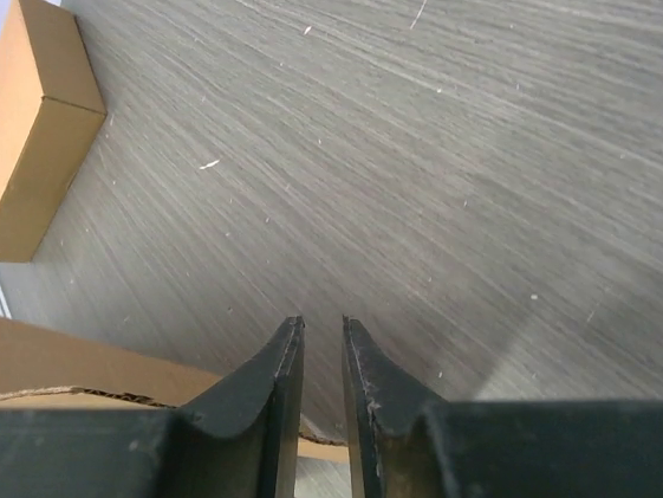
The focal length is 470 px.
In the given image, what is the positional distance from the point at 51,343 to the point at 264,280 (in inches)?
5.23

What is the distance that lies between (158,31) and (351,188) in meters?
0.283

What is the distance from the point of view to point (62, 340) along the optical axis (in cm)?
21.2

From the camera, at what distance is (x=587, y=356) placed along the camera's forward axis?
18.2 cm

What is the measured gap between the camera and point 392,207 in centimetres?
24.7

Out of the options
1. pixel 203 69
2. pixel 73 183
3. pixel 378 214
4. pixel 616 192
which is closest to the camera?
pixel 616 192

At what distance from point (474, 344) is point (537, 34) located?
0.140 metres

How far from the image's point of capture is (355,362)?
10.3 centimetres

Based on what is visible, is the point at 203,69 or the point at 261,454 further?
the point at 203,69

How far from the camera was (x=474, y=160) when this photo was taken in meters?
0.220

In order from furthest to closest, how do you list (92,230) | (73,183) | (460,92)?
(73,183) → (92,230) → (460,92)

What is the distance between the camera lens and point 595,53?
0.191 m

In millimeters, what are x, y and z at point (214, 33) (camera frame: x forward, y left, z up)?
(366, 91, 168)

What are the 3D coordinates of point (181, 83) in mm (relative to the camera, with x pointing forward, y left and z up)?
(392, 126, 139)

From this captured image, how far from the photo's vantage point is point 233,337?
32.3 centimetres

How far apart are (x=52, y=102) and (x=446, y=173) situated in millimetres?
401

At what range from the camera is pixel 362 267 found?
0.256m

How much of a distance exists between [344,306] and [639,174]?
0.498 feet

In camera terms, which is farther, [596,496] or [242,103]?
[242,103]

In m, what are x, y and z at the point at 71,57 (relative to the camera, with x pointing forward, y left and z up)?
(0.502, 0.281, 0.207)

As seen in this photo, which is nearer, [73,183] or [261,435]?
[261,435]

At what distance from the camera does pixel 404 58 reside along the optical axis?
9.84 inches

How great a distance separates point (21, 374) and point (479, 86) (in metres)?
0.231
